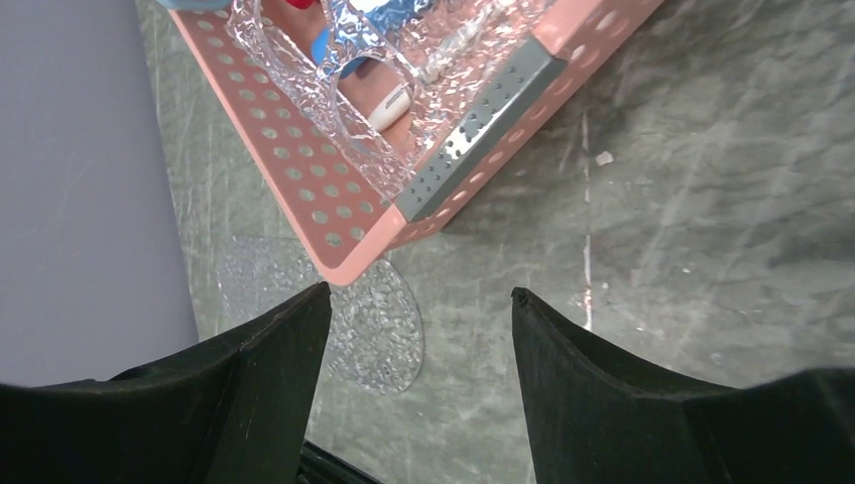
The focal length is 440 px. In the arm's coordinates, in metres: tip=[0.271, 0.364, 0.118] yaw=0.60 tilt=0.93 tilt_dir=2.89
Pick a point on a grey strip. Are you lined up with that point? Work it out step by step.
Grey strip: at (485, 125)
Spot straight below the gripper: (558, 242)
Offset right in the picture: about 0.013 m, after correcting for the viewing angle (in raw pixels, the point is left of the landing spot)
Offset up in the picture: about 0.056 m
Picture right, in the arm's axes = (cos(yaw), sin(yaw)) = (cos(0.60), sin(0.60)) = (0.825, 0.565)
Picture up, in the arm's axes = (-sin(yaw), cos(yaw)) = (-0.565, 0.825)
Move = offset right * picture right + offset up * picture up = 0.013 * (0.825, 0.565) + 0.056 * (-0.565, 0.825) = (-0.021, 0.054) m
Goal = tip + move = (0.271, 0.364) + (-0.021, 0.054) = (0.250, 0.418) m
Length of the move = sqrt((-0.021)^2 + 0.054^2) = 0.058 m
Lined up (within 0.02 m)? 0.058 >= 0.02, so no
